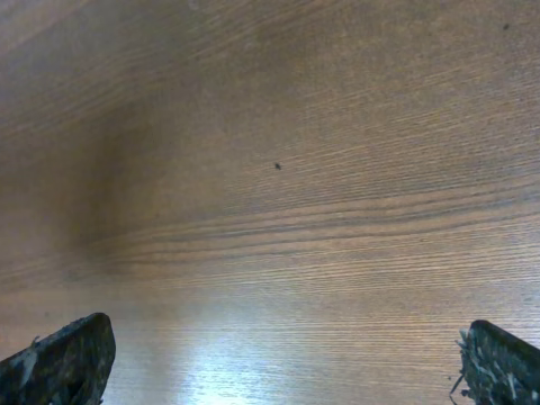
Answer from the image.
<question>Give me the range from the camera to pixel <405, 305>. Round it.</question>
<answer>27 centimetres</answer>
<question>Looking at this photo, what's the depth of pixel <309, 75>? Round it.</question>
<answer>28 centimetres</answer>
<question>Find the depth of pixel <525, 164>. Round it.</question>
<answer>22 centimetres</answer>
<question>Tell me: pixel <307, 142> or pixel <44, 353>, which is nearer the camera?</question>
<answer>pixel <44, 353></answer>
